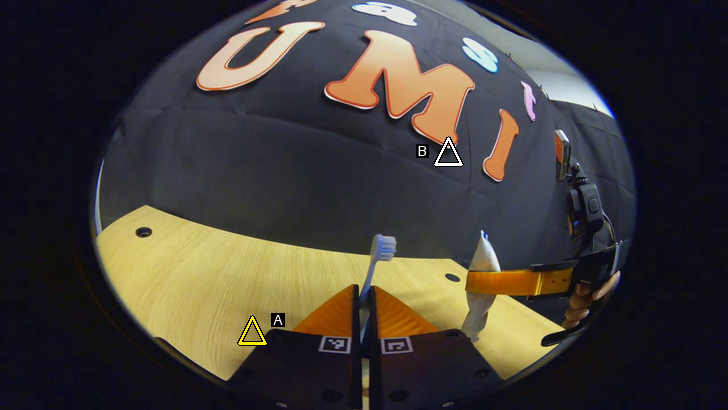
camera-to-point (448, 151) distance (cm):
46.1
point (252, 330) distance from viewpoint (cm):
15.8
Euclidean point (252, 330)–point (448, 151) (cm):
62.6
